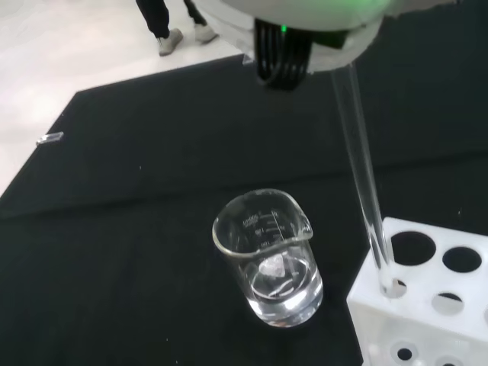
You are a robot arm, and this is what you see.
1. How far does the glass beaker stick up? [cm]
About 9.8 cm
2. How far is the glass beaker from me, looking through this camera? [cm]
About 39.5 cm
